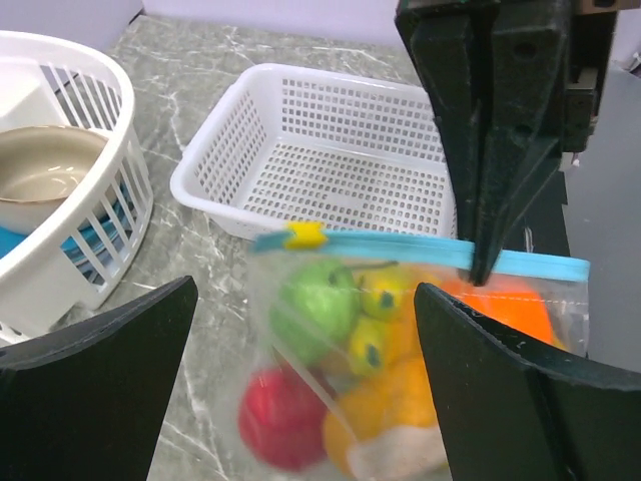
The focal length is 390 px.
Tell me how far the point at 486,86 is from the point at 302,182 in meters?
0.411

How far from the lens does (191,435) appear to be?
14.70 inches

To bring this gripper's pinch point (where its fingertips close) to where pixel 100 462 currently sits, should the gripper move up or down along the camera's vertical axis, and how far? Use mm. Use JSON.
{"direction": "down", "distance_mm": 33}

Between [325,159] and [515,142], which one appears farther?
[325,159]

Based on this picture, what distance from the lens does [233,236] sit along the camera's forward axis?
19.91 inches

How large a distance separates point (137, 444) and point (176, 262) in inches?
15.66

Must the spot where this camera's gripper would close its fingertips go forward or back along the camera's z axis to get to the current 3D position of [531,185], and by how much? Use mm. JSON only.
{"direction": "forward", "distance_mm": 43}

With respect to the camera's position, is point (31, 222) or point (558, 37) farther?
point (31, 222)

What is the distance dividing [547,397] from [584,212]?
56.7 centimetres

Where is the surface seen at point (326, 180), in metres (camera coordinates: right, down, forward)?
(0.010, -0.088, 0.557)

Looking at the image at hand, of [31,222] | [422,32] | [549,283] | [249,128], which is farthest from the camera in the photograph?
[249,128]

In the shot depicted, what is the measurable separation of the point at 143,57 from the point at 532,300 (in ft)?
2.606

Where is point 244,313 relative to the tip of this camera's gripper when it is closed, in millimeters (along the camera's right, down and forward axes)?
(-78, 62, 295)

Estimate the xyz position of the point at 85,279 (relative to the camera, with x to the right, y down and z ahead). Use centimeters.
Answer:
(-23.9, 3.7, 39.7)

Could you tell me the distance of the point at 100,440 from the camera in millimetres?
88

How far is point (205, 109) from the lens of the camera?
2.132 ft

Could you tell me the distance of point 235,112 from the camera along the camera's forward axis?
507mm

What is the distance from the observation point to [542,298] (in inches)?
8.14

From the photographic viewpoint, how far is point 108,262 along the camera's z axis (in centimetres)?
42.9

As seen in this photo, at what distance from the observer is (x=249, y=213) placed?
1.300 feet

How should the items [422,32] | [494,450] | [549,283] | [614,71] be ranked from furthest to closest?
1. [614,71]
2. [549,283]
3. [422,32]
4. [494,450]

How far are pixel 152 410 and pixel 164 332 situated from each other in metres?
0.023

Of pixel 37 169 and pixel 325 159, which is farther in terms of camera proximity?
pixel 325 159

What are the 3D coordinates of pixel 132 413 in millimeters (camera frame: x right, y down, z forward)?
(-49, 45, 103)

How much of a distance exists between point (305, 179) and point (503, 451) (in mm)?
501

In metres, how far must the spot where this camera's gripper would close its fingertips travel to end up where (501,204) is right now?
0.095

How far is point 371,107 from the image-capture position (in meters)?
0.534
